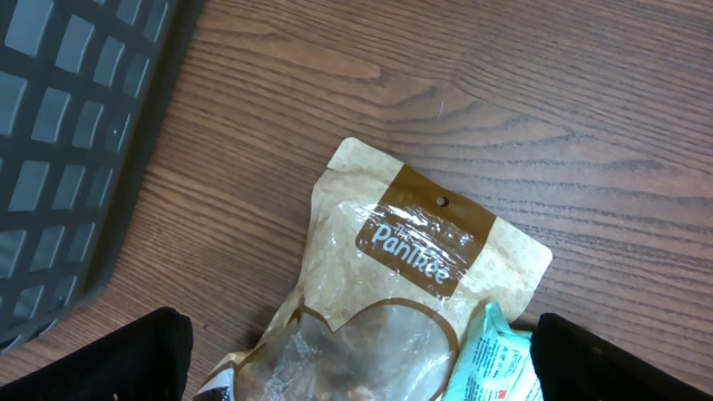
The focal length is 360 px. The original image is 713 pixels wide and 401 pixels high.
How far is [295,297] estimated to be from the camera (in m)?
0.223

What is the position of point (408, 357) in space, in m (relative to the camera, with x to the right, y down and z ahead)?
(0.031, 0.097, 0.224)

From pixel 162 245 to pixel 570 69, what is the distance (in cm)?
31.2

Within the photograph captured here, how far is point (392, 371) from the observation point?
22.3cm

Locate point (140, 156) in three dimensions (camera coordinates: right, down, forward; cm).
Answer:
(-15.5, -3.2, 25.7)

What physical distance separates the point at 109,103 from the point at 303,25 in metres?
0.136

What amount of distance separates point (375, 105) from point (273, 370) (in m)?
0.181

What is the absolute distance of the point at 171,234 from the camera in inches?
10.64

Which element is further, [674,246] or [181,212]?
[181,212]

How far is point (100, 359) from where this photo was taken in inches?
2.62

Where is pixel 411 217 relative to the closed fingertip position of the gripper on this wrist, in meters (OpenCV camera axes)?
(0.034, -0.023, 0.128)

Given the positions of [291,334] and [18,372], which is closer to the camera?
[291,334]

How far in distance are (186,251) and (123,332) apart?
8.19 inches

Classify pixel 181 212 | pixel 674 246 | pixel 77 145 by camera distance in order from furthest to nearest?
pixel 181 212 > pixel 674 246 > pixel 77 145

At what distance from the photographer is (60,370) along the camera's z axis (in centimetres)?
6.1

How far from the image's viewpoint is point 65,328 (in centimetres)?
28.3

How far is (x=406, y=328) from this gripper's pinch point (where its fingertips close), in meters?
0.139

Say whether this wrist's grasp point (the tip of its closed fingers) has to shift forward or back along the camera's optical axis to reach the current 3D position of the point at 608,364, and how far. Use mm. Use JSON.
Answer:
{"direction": "back", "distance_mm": 27}

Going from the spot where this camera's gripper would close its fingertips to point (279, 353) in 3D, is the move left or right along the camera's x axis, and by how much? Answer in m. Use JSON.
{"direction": "left", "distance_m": 0.045}

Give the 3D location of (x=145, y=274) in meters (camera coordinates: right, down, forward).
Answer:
(-0.161, 0.056, 0.273)

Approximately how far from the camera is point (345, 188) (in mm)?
227

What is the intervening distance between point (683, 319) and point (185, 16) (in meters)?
0.380

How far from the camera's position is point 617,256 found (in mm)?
226

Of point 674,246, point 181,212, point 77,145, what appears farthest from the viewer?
point 181,212

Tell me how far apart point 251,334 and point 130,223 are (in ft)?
0.413

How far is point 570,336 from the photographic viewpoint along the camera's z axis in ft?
0.262

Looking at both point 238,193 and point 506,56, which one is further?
point 238,193
